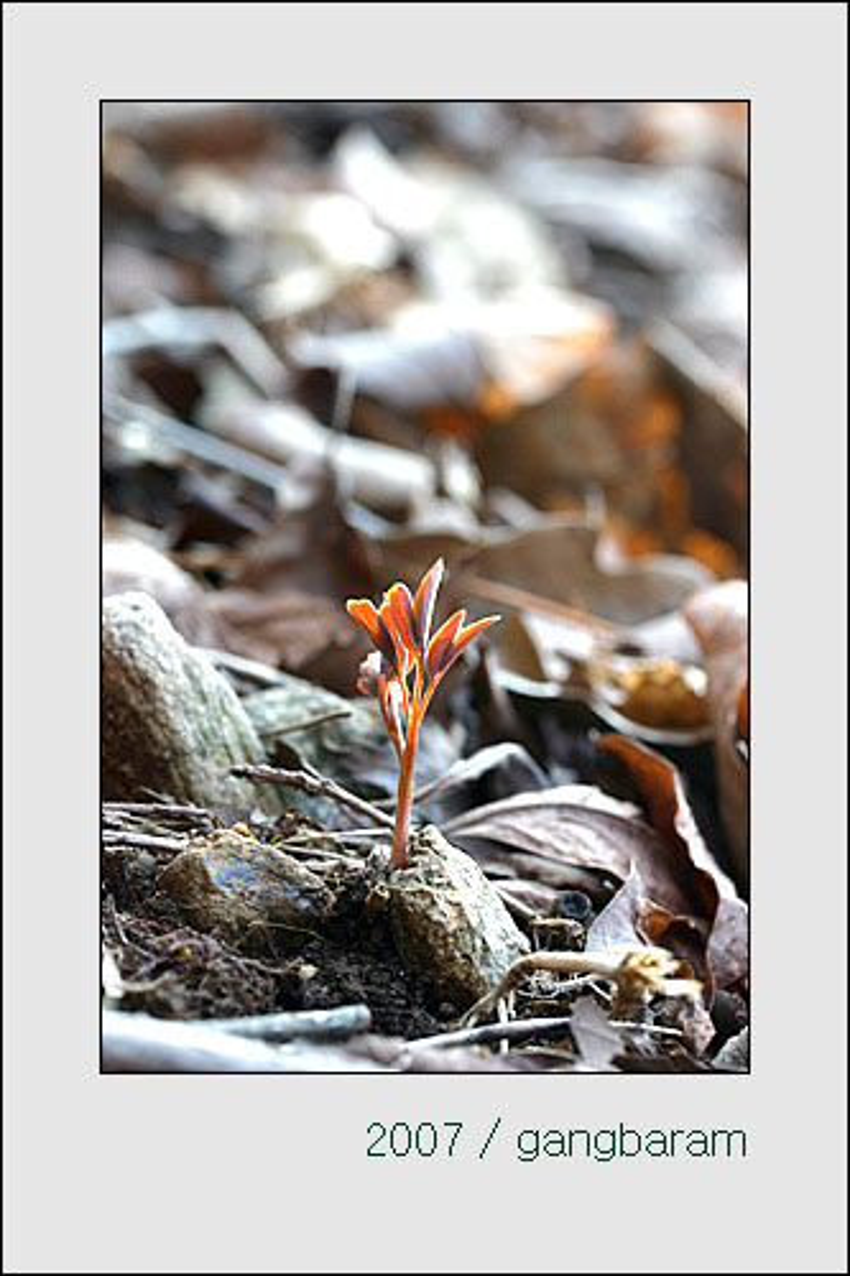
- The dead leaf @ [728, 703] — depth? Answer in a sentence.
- The dead leaf @ [728, 703] sits 42.7 centimeters from the camera.
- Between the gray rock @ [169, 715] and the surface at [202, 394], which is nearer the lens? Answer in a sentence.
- Depth-wise, of the surface at [202, 394] and the gray rock @ [169, 715], the nearer is the gray rock @ [169, 715].
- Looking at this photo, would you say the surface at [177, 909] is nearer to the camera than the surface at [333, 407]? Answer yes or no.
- yes
